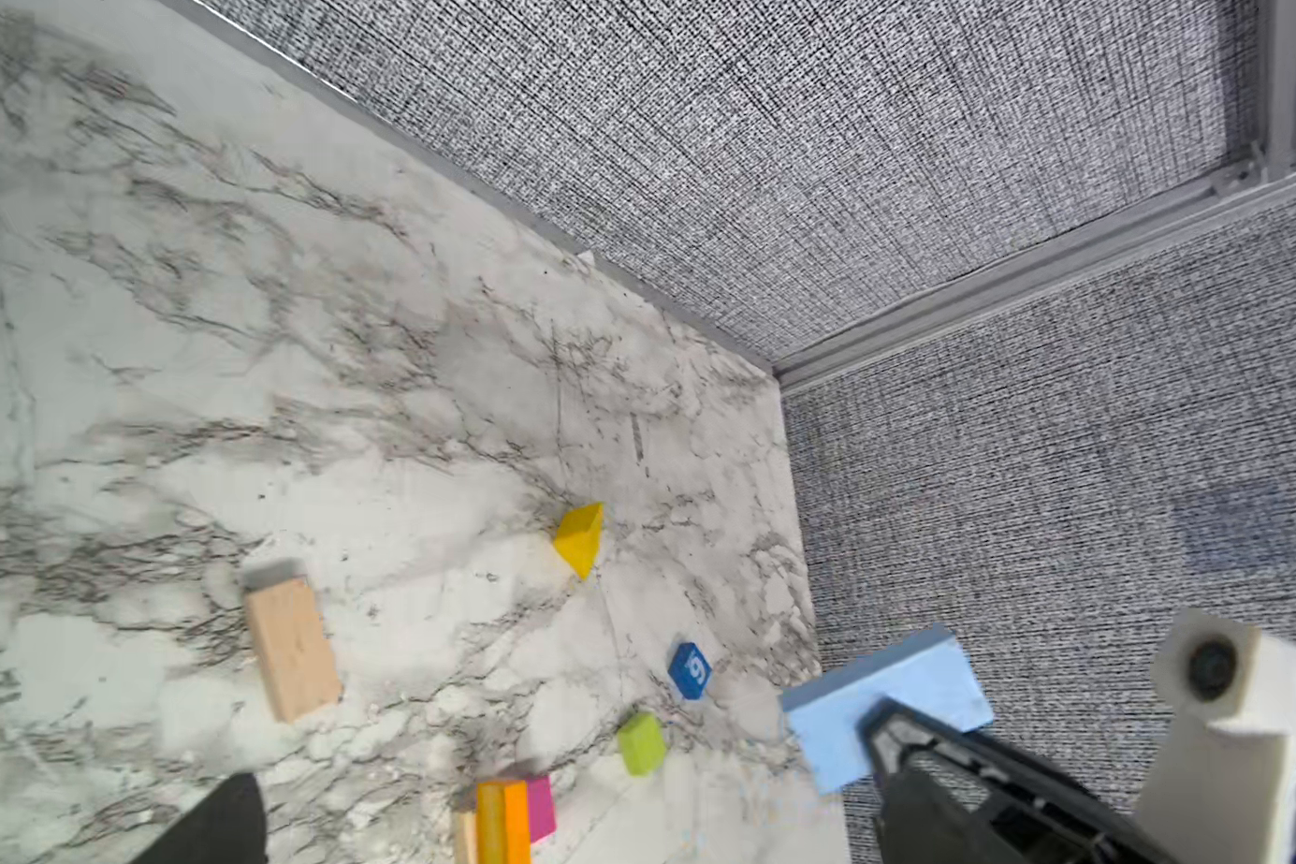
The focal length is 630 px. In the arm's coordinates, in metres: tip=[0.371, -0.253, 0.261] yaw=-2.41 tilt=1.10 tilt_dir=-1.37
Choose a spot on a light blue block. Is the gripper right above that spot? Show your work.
Light blue block: at (921, 675)
Going straight down, the gripper lands at: (133, 774)
Error right in the image ≈ 0.159 m
Error up in the image ≈ 0.028 m
Image right, in the arm's axes = (cos(yaw), sin(yaw)) = (cos(-2.41), sin(-2.41)) = (-0.744, -0.668)
Image up, in the arm's axes = (-sin(yaw), cos(yaw)) = (0.668, -0.744)
Move = error right × image right + error up × image up = 0.159 × (-0.744, -0.668) + 0.028 × (0.668, -0.744) = (-0.100, -0.127) m
Goal = tip + move = (0.371, -0.253) + (-0.100, -0.127) = (0.271, -0.380) m
Distance to move = √((-0.100)² + (-0.127)²) = 0.162 m
Lined up (within 0.02 m)? 0.162 ≥ 0.02, so no
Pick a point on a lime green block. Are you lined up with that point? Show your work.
Lime green block: at (640, 737)
Going straight down, the gripper lands at: (133, 774)
Error right in the image ≈ 0.301 m
Error up in the image ≈ 0.013 m
Image right, in the arm's axes = (cos(yaw), sin(yaw)) = (cos(-2.41), sin(-2.41)) = (-0.744, -0.668)
Image up, in the arm's axes = (-sin(yaw), cos(yaw)) = (0.668, -0.744)
Move = error right × image right + error up × image up = 0.301 × (-0.744, -0.668) + 0.013 × (0.668, -0.744) = (-0.215, -0.211) m
Goal = tip + move = (0.371, -0.253) + (-0.215, -0.211) = (0.156, -0.464) m
Distance to move = √((-0.215)² + (-0.211)²) = 0.301 m
Lined up (within 0.02 m)? 0.301 ≥ 0.02, so no
